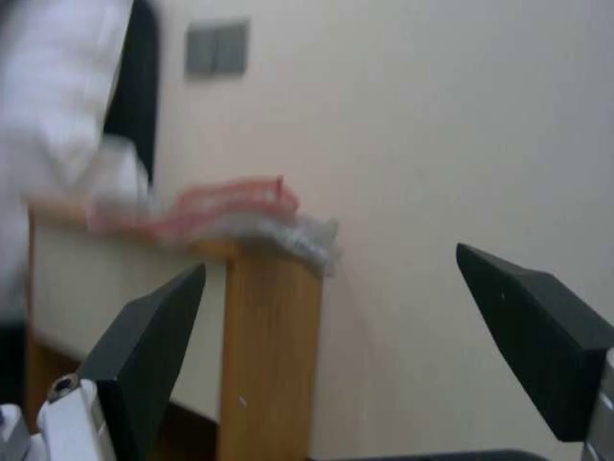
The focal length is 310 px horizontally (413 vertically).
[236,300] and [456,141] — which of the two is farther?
[456,141]

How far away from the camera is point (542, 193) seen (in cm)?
50.9

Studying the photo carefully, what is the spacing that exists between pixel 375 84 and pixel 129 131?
601mm

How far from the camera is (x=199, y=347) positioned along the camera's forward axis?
37.1 cm

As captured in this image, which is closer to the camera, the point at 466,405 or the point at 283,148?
the point at 466,405

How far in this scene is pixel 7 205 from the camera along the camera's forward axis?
0.52 metres

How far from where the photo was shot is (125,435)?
7.6 centimetres

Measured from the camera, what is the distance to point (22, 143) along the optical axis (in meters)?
0.54

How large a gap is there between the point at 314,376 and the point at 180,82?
24.59 inches

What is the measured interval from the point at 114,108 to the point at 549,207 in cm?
91.8

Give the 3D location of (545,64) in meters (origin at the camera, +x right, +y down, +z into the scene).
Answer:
(0.387, -0.205, 0.502)

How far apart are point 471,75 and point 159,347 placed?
608 millimetres

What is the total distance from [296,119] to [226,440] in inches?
18.93

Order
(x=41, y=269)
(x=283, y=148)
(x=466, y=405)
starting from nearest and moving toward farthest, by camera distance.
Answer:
(x=41, y=269) → (x=466, y=405) → (x=283, y=148)

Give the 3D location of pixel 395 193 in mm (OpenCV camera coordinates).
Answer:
(168, -57, 599)

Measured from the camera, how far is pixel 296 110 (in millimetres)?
668

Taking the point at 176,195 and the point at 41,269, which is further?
the point at 176,195

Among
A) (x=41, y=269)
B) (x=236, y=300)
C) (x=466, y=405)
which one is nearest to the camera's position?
(x=236, y=300)

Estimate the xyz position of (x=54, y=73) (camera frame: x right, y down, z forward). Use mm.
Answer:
(-514, -240, 619)

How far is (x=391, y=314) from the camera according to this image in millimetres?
609

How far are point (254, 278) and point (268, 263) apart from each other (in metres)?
0.04

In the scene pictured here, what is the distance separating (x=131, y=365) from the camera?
0.251 feet

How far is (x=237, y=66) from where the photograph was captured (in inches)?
28.19
